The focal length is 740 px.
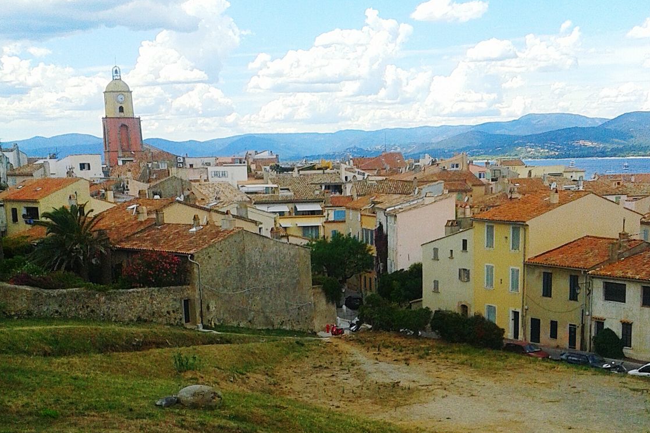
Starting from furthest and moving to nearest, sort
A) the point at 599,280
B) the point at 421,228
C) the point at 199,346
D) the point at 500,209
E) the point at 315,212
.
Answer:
the point at 315,212 → the point at 421,228 → the point at 500,209 → the point at 599,280 → the point at 199,346

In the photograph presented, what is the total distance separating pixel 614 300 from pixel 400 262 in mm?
21660

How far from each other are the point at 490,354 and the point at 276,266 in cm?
1286

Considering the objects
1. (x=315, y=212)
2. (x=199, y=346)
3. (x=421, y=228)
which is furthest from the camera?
(x=315, y=212)

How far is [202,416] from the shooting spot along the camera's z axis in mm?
20388

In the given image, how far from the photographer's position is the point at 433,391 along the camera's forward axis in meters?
31.9

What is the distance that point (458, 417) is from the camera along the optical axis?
2760cm

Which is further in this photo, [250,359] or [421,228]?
[421,228]

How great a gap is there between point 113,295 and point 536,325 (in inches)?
952

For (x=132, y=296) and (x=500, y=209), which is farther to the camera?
(x=500, y=209)

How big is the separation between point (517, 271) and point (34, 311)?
26896 millimetres

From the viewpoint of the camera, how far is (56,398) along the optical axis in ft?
66.0

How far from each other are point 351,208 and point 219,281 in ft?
111

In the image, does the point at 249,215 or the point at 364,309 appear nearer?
the point at 364,309

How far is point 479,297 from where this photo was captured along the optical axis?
46.9m

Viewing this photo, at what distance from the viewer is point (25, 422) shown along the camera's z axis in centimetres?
1777

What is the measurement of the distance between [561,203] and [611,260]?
6.11 meters

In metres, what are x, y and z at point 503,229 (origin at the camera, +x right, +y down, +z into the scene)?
(10.89, 0.80, 45.20)

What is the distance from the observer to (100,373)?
25134 millimetres

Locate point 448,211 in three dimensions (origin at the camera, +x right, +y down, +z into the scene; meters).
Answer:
(10.14, -0.40, 60.71)

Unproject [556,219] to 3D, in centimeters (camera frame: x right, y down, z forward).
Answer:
(1396, 19, 4478)

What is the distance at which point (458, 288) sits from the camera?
48.2 meters

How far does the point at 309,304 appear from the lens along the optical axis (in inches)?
1781
